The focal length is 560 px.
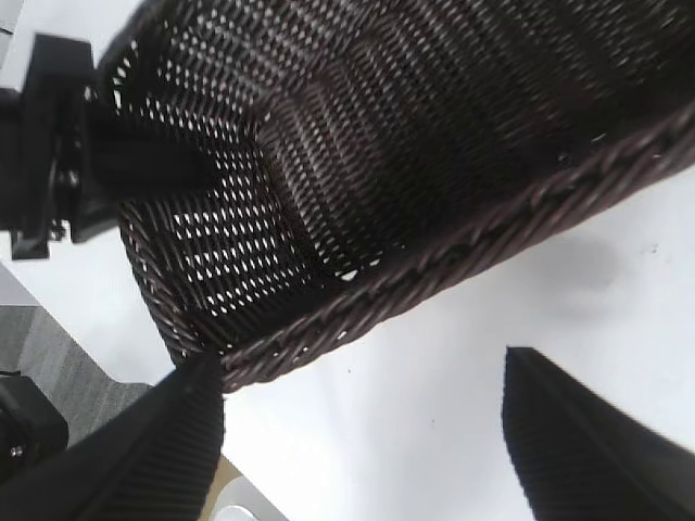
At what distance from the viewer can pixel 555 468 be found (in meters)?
0.094

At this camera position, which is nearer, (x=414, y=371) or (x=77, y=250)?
(x=414, y=371)

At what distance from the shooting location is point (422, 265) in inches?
8.03

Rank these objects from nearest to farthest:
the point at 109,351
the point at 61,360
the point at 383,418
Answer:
the point at 383,418, the point at 109,351, the point at 61,360

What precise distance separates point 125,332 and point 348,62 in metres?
0.276

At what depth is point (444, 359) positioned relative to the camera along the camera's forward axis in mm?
313

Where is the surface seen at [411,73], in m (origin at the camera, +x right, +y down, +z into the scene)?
(0.035, -0.102, 0.324)

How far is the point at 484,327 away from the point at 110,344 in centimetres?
31.1

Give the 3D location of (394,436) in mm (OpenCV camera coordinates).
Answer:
(25, 109, 322)

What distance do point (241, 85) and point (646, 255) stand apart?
0.248 m

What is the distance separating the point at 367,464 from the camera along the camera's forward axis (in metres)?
0.328

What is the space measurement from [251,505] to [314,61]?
0.292m

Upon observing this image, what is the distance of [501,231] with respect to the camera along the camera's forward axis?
0.634ft

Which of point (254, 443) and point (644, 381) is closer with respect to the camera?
point (644, 381)

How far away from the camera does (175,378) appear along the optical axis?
0.346 feet

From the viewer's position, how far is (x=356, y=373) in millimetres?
340

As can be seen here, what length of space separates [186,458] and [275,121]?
294 millimetres

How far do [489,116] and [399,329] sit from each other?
0.131 m

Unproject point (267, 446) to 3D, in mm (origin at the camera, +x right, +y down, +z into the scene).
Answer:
(-55, 130, 366)

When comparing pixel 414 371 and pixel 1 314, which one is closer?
pixel 414 371

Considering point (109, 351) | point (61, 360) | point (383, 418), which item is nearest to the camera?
point (383, 418)

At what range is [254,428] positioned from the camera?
1.223 feet

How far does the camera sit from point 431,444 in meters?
0.311
